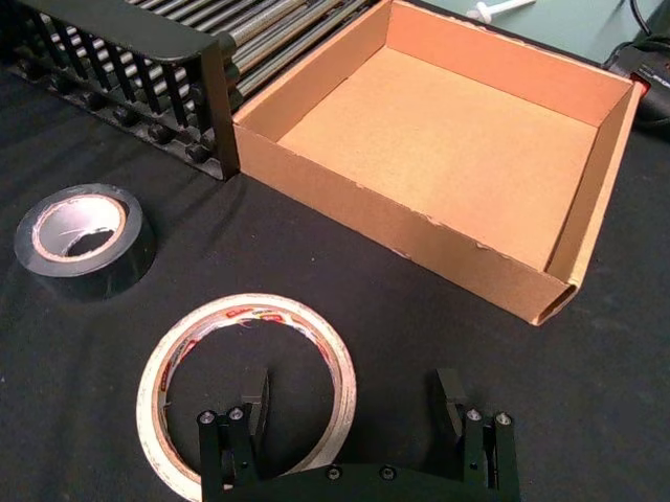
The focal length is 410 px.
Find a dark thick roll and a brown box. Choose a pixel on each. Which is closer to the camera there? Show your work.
Dark thick roll: pixel (85, 241), depth: about 22.8 cm
Brown box: pixel (464, 145), depth: about 29.1 cm
Depths: 22.8 < 29.1
Closer: dark thick roll
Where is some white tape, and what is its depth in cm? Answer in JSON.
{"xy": [228, 311], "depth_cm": 20.2}
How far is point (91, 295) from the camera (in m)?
0.203
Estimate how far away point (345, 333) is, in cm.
20.5
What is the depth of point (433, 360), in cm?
20.0
